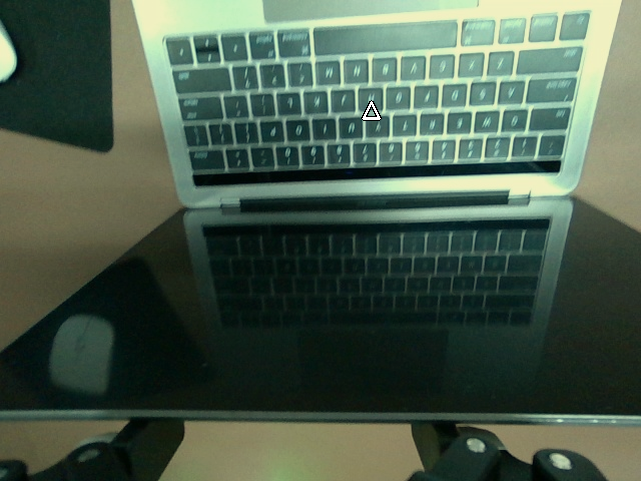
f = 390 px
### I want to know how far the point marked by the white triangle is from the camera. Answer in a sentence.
The depth is 269 mm.

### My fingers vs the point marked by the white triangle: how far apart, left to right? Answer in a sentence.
It's 43 mm right.

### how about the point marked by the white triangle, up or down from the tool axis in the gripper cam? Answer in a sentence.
Move the hand up.

